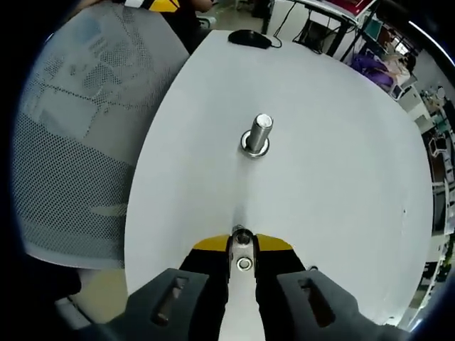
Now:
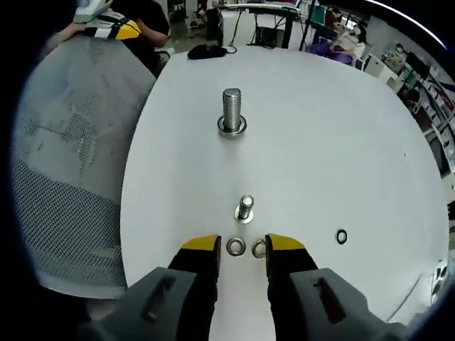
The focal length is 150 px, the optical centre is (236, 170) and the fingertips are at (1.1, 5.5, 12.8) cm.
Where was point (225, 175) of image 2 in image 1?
[234, 194]
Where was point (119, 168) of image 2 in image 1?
[135, 137]
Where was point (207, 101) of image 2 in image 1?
[237, 102]
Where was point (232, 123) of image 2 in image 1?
[255, 145]
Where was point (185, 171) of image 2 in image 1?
[198, 178]
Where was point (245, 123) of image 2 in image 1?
[268, 144]
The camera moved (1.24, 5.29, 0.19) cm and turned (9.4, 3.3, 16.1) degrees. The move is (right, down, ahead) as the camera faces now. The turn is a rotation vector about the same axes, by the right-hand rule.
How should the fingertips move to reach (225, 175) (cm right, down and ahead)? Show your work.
Match in image 1: (234, 194)
Lens distortion: small
Corrected for the turn = (234, 194) rotated by (-9.4, -3.3, -16.1) degrees = (236, 221)
Disparity in y = 221 - 175 = 46 px
Pixels from centre = 221 - 170 = 51 px
Depth = (focal length · move down - pixels from centre · move ahead) / disparity = (150 · 5.29 - 51 · 0.19) / 46 = (793.5 - 9.69) / 46 = 783.81 / 46 = 17.0 cm
Right of the camera = (x - centre x) · depth / focal length = (225 - 236) · 17.0 / 150 = -1.2 cm
Down from the camera = (y - centre y) · depth / focal length = (175 - 170) · 17.0 / 150 = 0.6 cm
Offset = (right, down, depth) - fingertips = (-1.2, 0.6, 17.0) - (1.1, 5.5, 12.8) = (-2.3, -4.9, 4.2) cm
Between the fingers? no
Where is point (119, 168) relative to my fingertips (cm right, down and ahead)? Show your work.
Match in image 1: (135, 137)
Lens distortion: too large to triangulate
Depth ≈ 20.0 cm
Right of the camera ≈ -20.2 cm
Down from the camera ≈ -0.4 cm
Offset = (right, down, depth) - fingertips = (-20.2, -0.4, 20.0) - (1.1, 5.5, 12.8) = (-21.3, -5.9, 7.2) cm
Between the fingers? no
